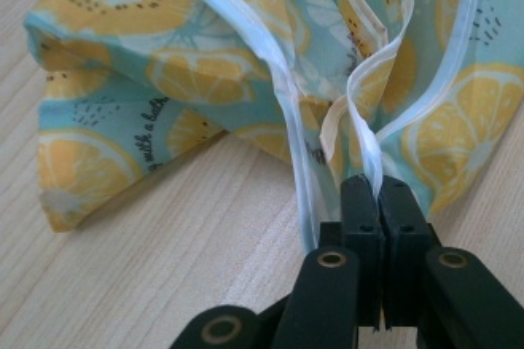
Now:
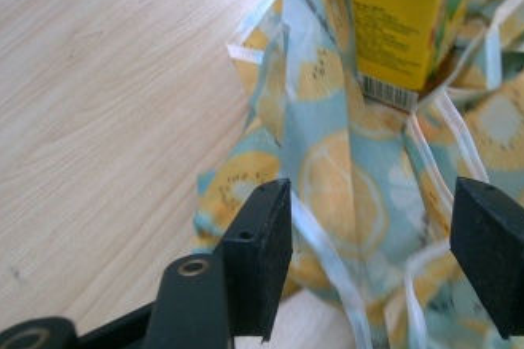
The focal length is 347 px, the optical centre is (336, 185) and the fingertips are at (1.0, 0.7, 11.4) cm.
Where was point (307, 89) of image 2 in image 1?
out of view
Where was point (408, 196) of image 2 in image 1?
[329, 16]
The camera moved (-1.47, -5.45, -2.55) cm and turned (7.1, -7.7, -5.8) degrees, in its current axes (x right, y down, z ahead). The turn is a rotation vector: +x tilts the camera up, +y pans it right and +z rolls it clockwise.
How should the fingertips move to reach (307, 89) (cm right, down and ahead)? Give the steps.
Match in image 1: out of view, so can't triangulate
Depth: about 14.1 cm
Right of the camera = (x - centre x) * depth / focal length = (307 - 336) * 14.1 / 347 = -1.2 cm
Down from the camera = (y - centre y) * depth / focal length = (89 - 185) * 14.1 / 347 = -3.9 cm
From the fingertips = (right, down, depth) - fingertips = (-1.2, -3.9, 14.1) - (1.0, 0.7, 11.4) = (-2.2, -4.6, 2.7) cm
If I closed now, would that point be between the fingertips? no
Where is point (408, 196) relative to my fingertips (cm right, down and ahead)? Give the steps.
Match in image 1: (329, 16)
Lens distortion: small
Without the rotation = (329, 16) rotated by (-7.1, 7.7, 5.8) degrees = (389, 68)
Shift in y = 68 - 196 = -128 px
Pixels from centre = 68 - 185 = -117 px
Depth = (focal length * move down - pixels from centre * move ahead) / shift = (347 * (-5.45) - (-117) * (-2.55)) / (-128) = (-1891.15 - 298.35) / (-128) = -2189.5 / (-128) = 17.1 cm
Right of the camera = (x - centre x) * depth / focal length = (408 - 336) * 17.1 / 347 = 3.5 cm
Down from the camera = (y - centre y) * depth / focal length = (196 - 185) * 17.1 / 347 = 0.5 cm
From the fingertips = (right, down, depth) - fingertips = (3.5, 0.5, 17.1) - (1.0, 0.7, 11.4) = (2.5, -0.2, 5.7) cm
If I closed now, would that point be between the fingertips? no
